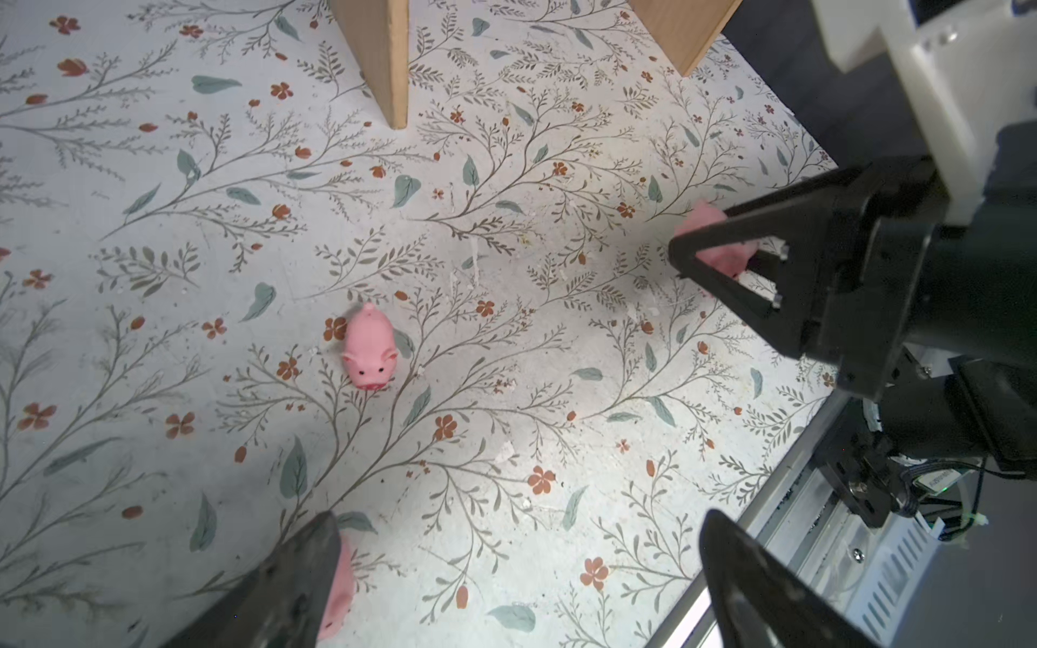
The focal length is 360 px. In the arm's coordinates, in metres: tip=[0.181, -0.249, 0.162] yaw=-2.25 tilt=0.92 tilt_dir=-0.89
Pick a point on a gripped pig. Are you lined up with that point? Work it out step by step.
Gripped pig: at (727, 257)
Where the gripper would land if lowered vertically: (452, 514)
Offset right in the picture ≈ 0.126 m
Offset up in the picture ≈ 0.119 m
Picture right, in the arm's axes = (cos(yaw), sin(yaw)) = (cos(-2.25), sin(-2.25)) = (-0.628, -0.778)
Picture up, in the arm's axes = (-sin(yaw), cos(yaw)) = (0.778, -0.628)
Move = offset right · picture right + offset up · picture up = 0.126 · (-0.628, -0.778) + 0.119 · (0.778, -0.628) = (0.013, -0.173) m
Target = tip + move = (0.181, -0.249) + (0.013, -0.173) = (0.194, -0.422) m
Distance to move = √(0.013² + (-0.173)²) = 0.173 m
Lined up (within 0.02 m)? 0.173 ≥ 0.02, so no
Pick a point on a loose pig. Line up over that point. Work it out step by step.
Loose pig: at (369, 347)
Where the gripper would land if lowered vertically: (452, 514)
Offset right in the picture ≈ -0.060 m
Offset up in the picture ≈ 0.088 m
Picture right, in the arm's axes = (cos(yaw), sin(yaw)) = (cos(-2.25), sin(-2.25)) = (-0.628, -0.778)
Picture up, in the arm's axes = (-sin(yaw), cos(yaw)) = (0.778, -0.628)
Move = offset right · picture right + offset up · picture up = -0.060 · (-0.628, -0.778) + 0.088 · (0.778, -0.628) = (0.106, -0.009) m
Target = tip + move = (0.181, -0.249) + (0.106, -0.009) = (0.287, -0.258) m
Distance to move = √(0.106² + (-0.009)²) = 0.106 m
Lined up to begin with (within 0.02 m)? 0.106 ≥ 0.02, so no
